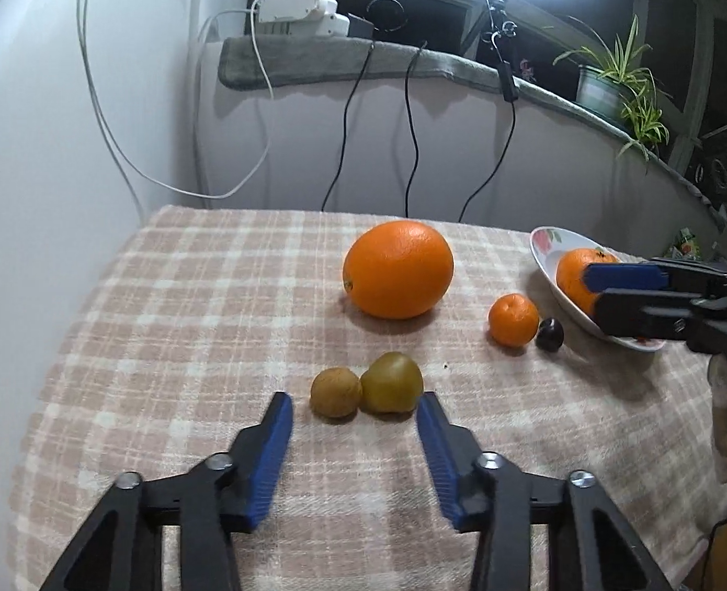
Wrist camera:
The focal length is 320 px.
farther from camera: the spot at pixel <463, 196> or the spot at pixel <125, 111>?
the spot at pixel <463, 196>
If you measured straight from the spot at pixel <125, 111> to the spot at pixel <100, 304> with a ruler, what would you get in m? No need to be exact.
roughly 0.19 meters
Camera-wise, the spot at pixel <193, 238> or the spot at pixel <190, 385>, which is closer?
the spot at pixel <190, 385>
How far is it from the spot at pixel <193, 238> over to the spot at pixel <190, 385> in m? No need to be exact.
roughly 0.16 meters
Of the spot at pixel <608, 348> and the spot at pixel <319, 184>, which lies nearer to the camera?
the spot at pixel <608, 348>
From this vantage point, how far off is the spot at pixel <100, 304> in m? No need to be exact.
roughly 0.19 meters
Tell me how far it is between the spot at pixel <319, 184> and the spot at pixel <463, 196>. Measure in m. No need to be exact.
roughly 0.24 meters
